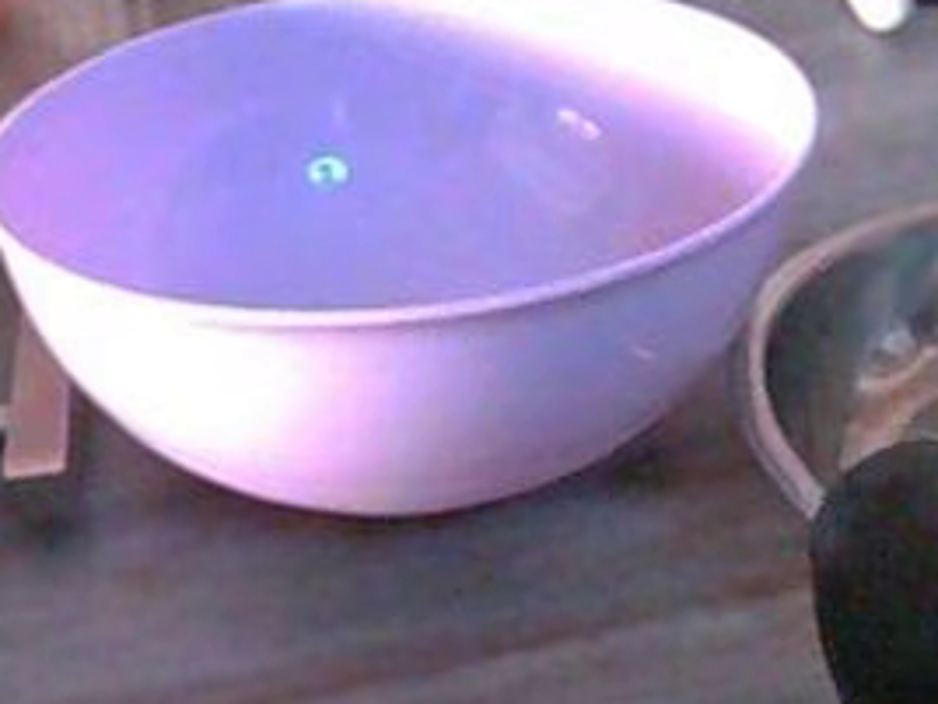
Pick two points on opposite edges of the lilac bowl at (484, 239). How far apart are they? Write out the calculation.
Physical size ≈ 11.1 cm
Edges: (18, 298), (786, 202)
Apparent size = √((786 − 18)² + (298 − 202)²) = 774 px
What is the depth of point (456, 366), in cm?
18.8
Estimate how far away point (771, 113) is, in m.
0.232
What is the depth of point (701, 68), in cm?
25.3
